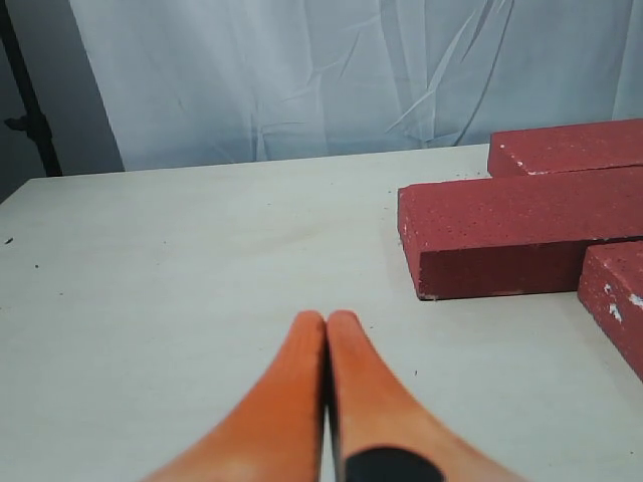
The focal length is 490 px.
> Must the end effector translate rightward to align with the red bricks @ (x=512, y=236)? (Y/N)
Y
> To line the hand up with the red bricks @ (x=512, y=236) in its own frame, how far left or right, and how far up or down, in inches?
right by 6.0 in, down by 3.2 in
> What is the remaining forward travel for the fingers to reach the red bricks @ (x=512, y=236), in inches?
10.5 in
